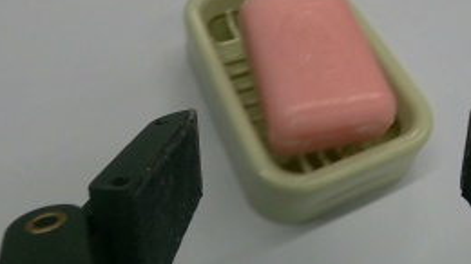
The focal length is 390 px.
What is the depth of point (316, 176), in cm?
15.0
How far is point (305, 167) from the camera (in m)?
0.16
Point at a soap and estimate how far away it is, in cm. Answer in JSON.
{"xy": [317, 71], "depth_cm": 16.3}
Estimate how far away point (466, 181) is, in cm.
10.2
